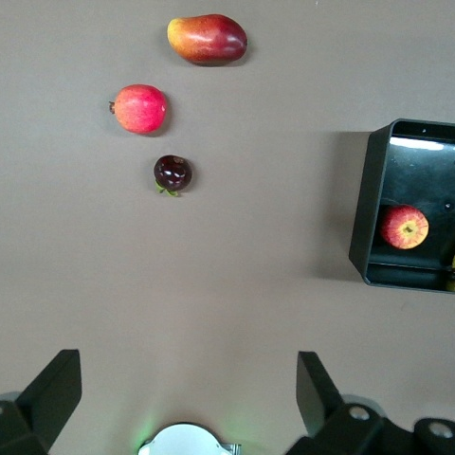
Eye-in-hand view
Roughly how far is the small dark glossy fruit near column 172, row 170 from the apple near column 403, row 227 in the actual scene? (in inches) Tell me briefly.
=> It comes to 14.5 inches.
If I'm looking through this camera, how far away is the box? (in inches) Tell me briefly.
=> About 23.9 inches.
